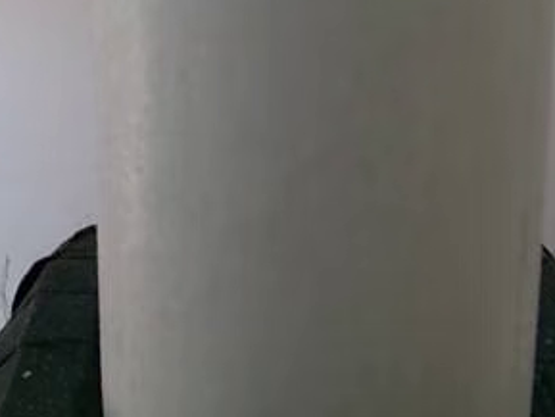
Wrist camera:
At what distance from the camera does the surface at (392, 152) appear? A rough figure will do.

5 centimeters

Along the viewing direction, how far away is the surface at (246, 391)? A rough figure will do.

6 centimeters

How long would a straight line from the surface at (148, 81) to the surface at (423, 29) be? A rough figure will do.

2 centimeters

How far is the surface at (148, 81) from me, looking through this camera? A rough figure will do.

6 centimeters

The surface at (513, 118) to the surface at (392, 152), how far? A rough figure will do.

1 centimeter

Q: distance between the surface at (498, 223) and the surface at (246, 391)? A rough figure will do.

2 centimeters

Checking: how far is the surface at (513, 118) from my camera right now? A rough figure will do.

6 centimeters

